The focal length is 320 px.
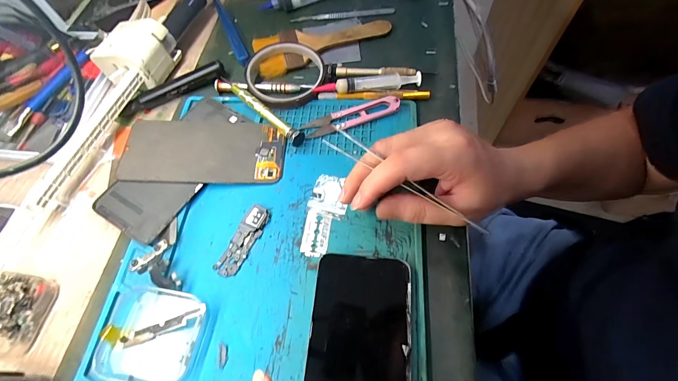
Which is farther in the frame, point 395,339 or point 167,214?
point 395,339

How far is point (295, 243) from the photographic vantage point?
271 mm

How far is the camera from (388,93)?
33.3cm

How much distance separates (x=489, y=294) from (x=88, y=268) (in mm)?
489

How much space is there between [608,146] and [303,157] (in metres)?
0.299

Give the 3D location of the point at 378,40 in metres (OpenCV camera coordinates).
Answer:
(0.047, -0.176, 0.377)

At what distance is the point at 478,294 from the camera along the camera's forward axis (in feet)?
1.577

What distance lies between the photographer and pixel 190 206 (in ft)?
0.961

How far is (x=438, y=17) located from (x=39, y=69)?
47.3 centimetres

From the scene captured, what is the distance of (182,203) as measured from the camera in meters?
0.288

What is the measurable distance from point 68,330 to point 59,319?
0.013 metres

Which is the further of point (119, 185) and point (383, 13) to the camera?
point (383, 13)

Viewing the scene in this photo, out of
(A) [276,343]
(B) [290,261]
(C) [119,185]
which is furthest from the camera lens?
(C) [119,185]

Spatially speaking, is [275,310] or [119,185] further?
[119,185]

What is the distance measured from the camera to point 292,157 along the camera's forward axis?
313 mm

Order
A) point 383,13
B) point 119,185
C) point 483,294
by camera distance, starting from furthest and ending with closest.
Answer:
point 483,294
point 383,13
point 119,185

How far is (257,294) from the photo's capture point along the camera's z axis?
0.253 metres

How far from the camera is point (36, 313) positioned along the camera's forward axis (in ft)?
0.841

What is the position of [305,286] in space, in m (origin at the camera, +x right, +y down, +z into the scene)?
(-0.026, 0.076, 0.254)

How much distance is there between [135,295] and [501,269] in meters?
0.463

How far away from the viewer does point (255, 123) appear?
0.329 metres

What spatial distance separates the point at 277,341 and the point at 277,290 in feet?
0.120

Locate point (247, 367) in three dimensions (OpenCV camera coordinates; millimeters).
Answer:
(-66, 127, 230)
